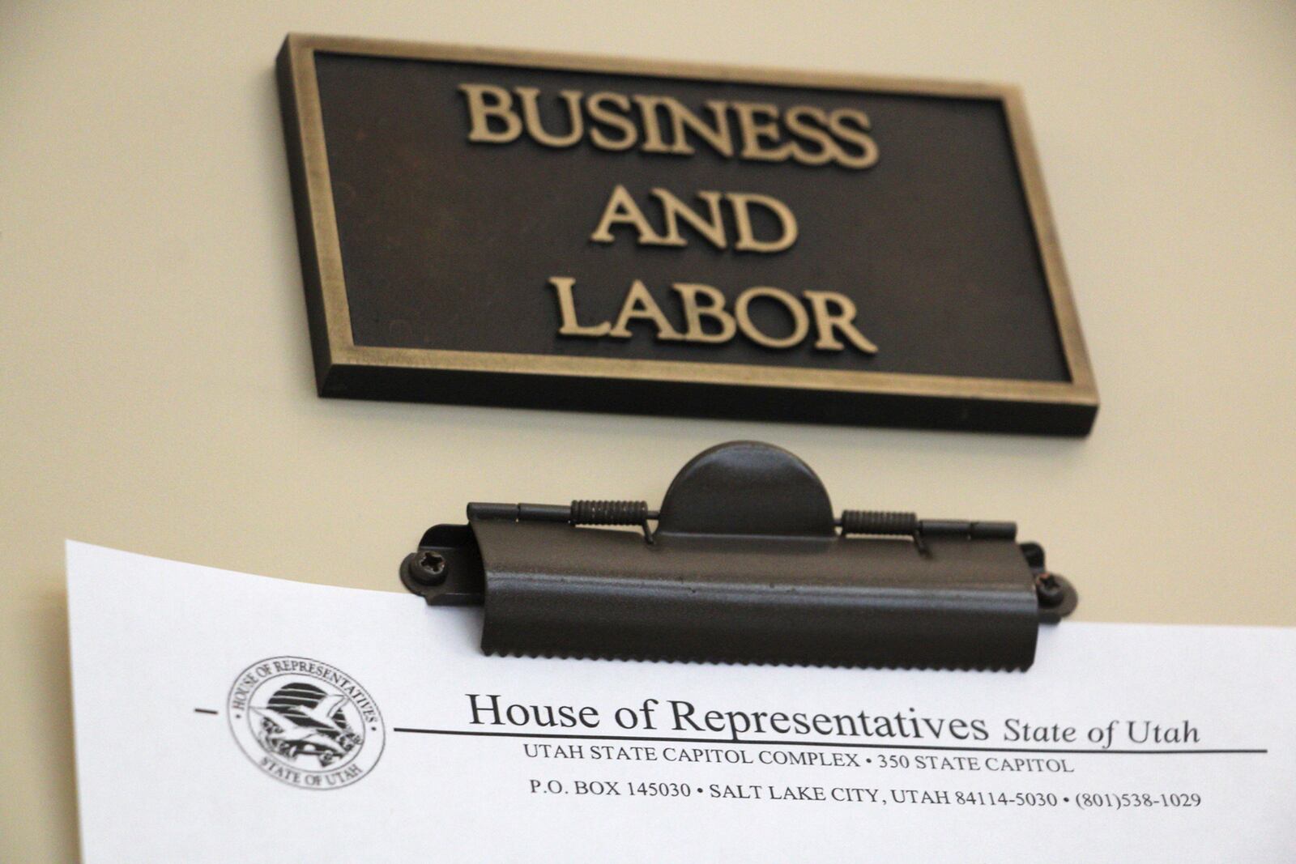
### How far does the camera sit from the black clip at (743, 576)? Tell me briefly.
From where the picture was taken, the black clip at (743, 576) is about 0.359 m away.

### The plaque frame — depth? Tell me briefly.
In this image, the depth of the plaque frame is roughly 0.390 m.

### Is the camera more than 0.26 m away from the bronze plaque?
yes

### how far away is the spot at (1152, 64) from the camera in this shot
Tell me briefly.
The range from the camera to the spot at (1152, 64) is 0.470 m.

### The spot at (459, 147) is how far from the camera? Tell me briefly.
Looking through the camera, the spot at (459, 147) is about 0.409 m away.

